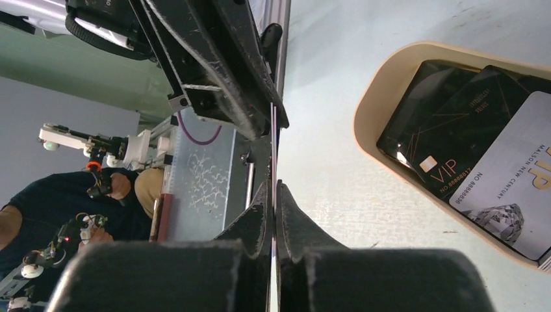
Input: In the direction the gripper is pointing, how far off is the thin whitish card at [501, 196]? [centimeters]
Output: 0.7
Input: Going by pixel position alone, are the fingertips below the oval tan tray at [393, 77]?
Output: yes
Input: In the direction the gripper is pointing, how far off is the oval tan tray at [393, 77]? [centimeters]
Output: 13.2
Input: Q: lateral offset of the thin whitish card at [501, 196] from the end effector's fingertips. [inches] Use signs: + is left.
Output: -5.5
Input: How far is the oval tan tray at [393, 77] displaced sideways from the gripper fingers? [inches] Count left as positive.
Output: -4.2
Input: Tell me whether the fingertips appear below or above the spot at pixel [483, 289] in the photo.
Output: above
